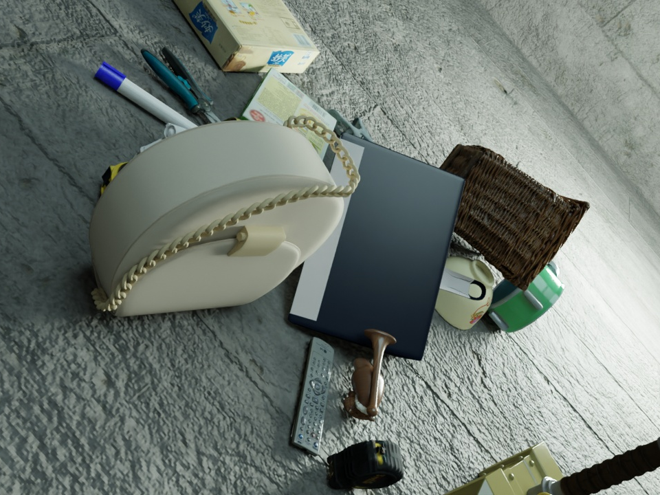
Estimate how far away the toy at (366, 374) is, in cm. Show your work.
Opposite edges: (379, 330), (357, 418)
Actual size ≈ 10.1 cm
Size in pixels = √((379 − 357)² + (418 − 330)²) = 91 px
Focal length ≈ 630 px
Distance = focal length × actual size / size in pixels = 630 × 10.1 / 91 = 69.9 cm
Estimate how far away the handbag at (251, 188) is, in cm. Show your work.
Opposite edges: (93, 215), (354, 189)
Actual size ≈ 23.5 cm
Size in pixels = √((354 − 93)² + (215 − 189)²) = 262 px
Distance = focal length × actual size / size in pixels = 630 × 23.5 / 262 = 56.5 cm
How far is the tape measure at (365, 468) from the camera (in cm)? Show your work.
Opposite edges: (327, 466), (403, 463)
Actual size ≈ 7.6 cm
Size in pixels = √((403 − 327)² + (466 − 463)²) = 76 px
Distance = focal length × actual size / size in pixels = 630 × 7.6 / 76 = 63.0 cm
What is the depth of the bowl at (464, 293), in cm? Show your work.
Opposite edges: (475, 259), (458, 328)
Actual size ≈ 11.0 cm
Size in pixels = √((475 − 458)² + (328 − 259)²) = 71 px
Distance = focal length × actual size / size in pixels = 630 × 11.0 / 71 = 97.6 cm
